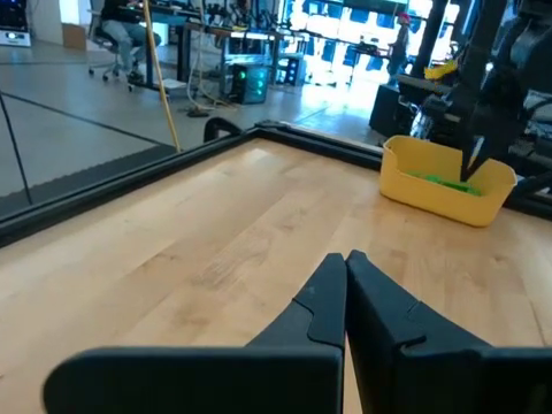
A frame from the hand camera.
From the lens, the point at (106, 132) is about 3.23 m away.
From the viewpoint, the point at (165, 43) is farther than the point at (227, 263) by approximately 4.35 m.
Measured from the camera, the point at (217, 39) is 4.69 m away.
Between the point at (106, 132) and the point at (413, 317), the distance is 3.53 m.
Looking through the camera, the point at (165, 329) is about 0.30 m away.
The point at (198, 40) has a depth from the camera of 4.64 m.
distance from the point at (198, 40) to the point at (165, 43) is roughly 0.44 m
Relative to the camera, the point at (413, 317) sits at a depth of 0.06 m.
